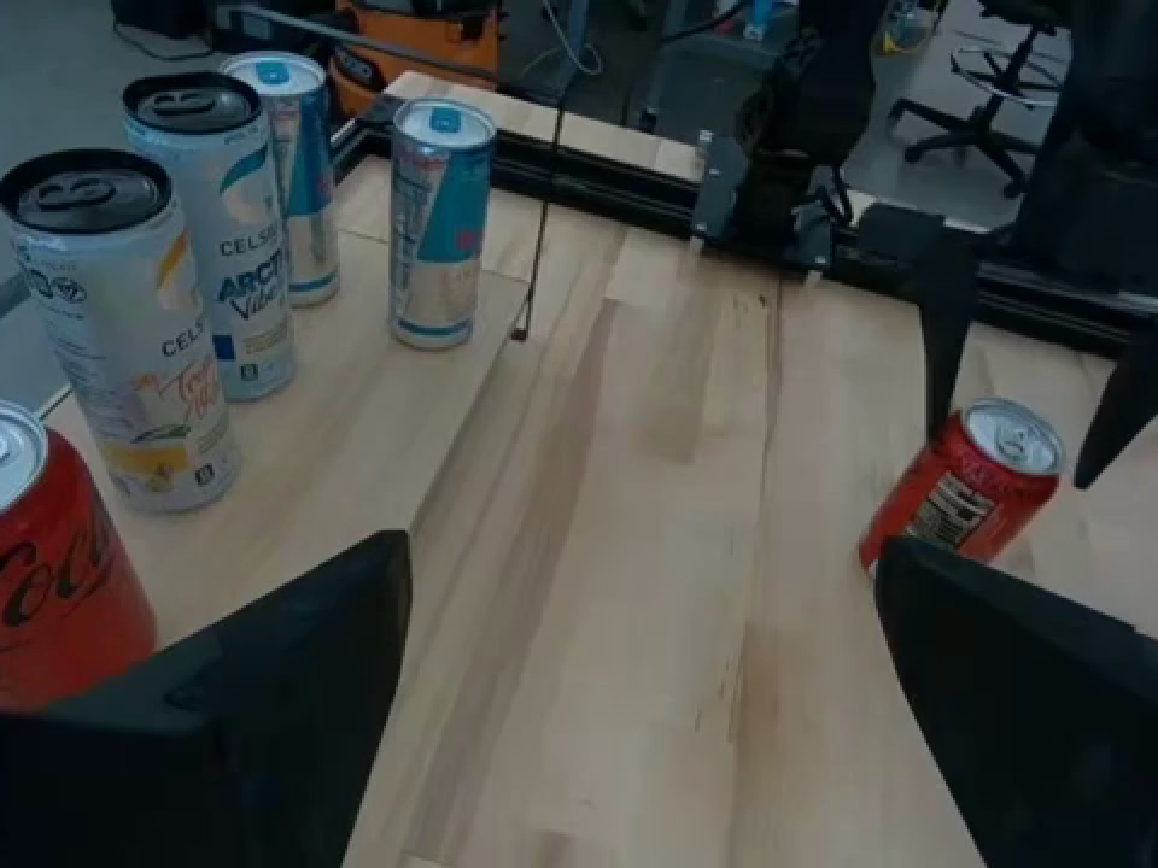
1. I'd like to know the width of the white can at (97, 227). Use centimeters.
5.6
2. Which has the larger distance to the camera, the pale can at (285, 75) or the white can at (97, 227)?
pale can
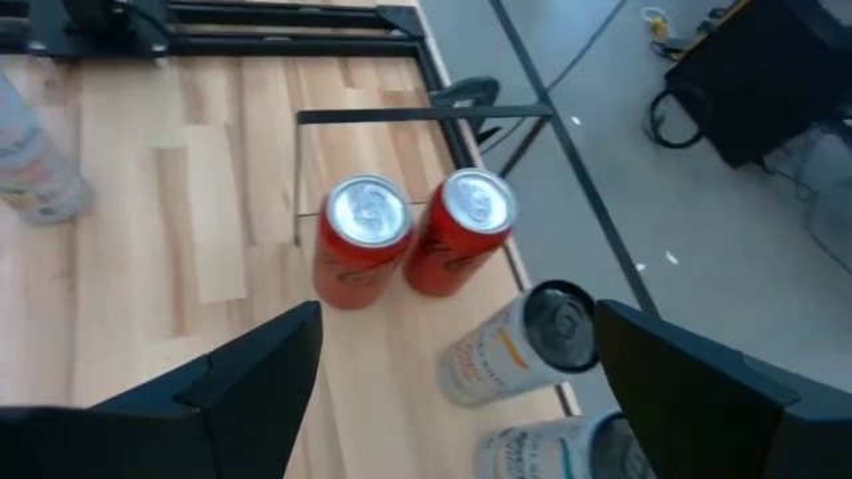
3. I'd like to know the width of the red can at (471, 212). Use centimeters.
5.7
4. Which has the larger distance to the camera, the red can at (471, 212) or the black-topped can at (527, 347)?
red can
